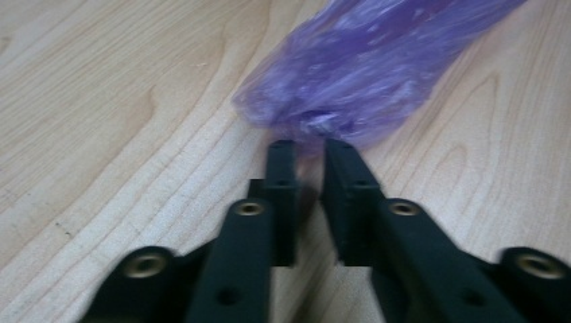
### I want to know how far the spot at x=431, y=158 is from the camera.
Seen from the camera, the spot at x=431, y=158 lies at a depth of 12.0 cm.

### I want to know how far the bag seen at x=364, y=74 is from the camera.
Seen from the camera, the bag seen at x=364, y=74 lies at a depth of 12.4 cm.

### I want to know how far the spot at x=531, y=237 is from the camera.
Seen from the camera, the spot at x=531, y=237 lies at a depth of 10.3 cm.

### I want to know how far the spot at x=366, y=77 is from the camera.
Seen from the camera, the spot at x=366, y=77 lies at a depth of 12.4 cm.

